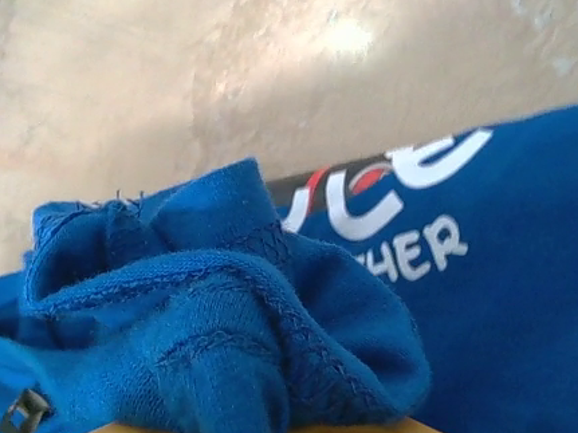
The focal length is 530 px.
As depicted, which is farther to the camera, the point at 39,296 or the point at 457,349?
the point at 457,349

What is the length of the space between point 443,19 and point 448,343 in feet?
0.411

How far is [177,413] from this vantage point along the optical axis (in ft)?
0.223

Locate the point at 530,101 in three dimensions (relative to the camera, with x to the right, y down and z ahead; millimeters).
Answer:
(81, -39, 181)

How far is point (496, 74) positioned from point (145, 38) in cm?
26.5

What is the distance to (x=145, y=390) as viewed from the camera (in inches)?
2.73

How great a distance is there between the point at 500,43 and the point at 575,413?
123 millimetres

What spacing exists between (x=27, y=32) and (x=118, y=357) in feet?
1.947

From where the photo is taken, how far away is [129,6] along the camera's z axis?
39.4 centimetres

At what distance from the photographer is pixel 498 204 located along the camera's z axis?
15.5 centimetres

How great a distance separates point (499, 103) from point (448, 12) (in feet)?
0.147

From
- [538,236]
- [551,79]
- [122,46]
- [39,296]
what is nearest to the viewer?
[39,296]

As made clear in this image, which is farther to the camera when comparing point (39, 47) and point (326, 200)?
point (39, 47)

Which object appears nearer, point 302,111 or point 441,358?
point 441,358

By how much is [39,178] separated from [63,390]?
463 mm

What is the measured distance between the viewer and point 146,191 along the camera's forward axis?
1.146 feet

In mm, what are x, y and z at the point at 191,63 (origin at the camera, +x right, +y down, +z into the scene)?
(-62, -96, 327)

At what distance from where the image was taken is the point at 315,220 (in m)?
0.196

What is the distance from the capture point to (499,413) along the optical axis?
5.87 inches

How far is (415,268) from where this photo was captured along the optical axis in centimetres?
16.7

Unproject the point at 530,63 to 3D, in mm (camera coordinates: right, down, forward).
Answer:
(82, -52, 182)

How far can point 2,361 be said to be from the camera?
17.9 cm

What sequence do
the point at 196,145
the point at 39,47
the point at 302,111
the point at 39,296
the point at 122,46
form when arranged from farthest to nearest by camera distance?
the point at 39,47 > the point at 122,46 > the point at 196,145 > the point at 302,111 > the point at 39,296
